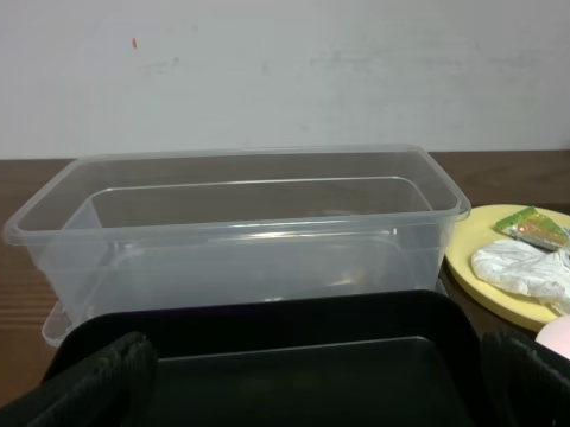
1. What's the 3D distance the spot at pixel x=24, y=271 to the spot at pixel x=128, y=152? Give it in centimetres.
Roughly 26.6 centimetres in a straight line.
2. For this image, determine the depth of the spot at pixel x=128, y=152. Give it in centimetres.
Around 61.4 centimetres.
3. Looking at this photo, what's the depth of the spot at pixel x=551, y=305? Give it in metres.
Maybe 0.305 metres.
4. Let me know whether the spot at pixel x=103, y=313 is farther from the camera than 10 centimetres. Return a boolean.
true
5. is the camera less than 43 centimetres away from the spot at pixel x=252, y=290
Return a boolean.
true
